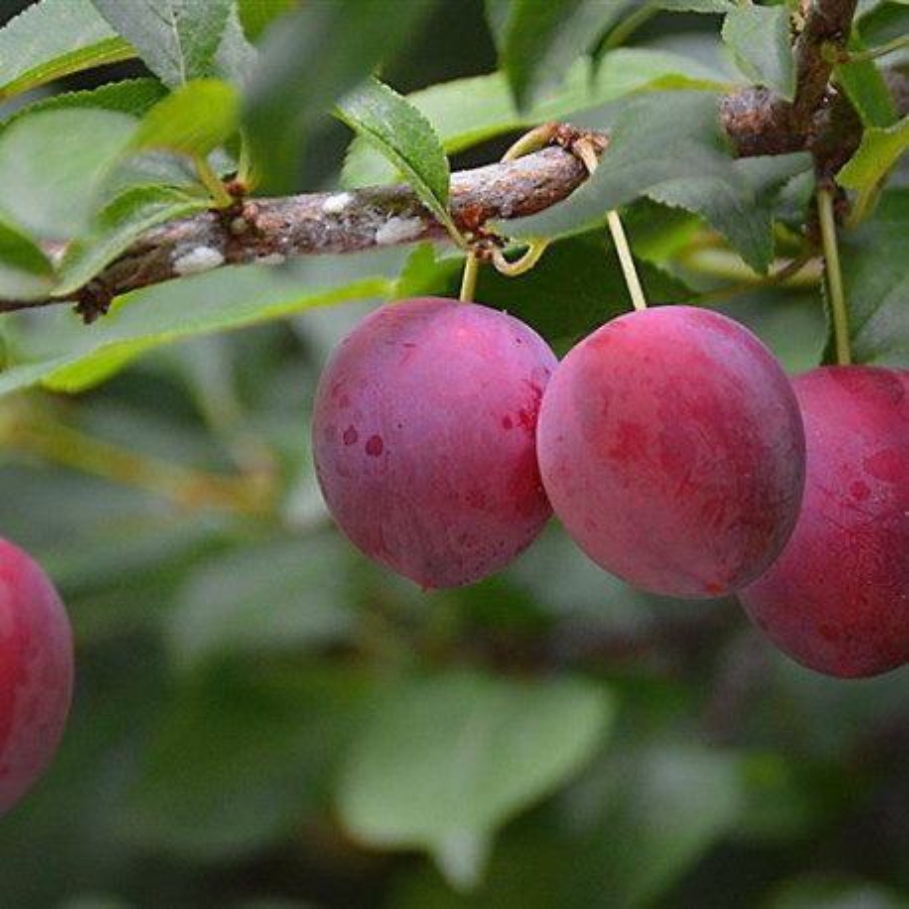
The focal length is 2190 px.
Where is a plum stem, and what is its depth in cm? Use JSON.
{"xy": [834, 276], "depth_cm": 31.9}
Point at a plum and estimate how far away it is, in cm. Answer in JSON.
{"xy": [435, 439], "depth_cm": 28.2}
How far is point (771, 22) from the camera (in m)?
0.285
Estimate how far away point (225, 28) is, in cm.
28.9
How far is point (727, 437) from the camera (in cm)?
27.0
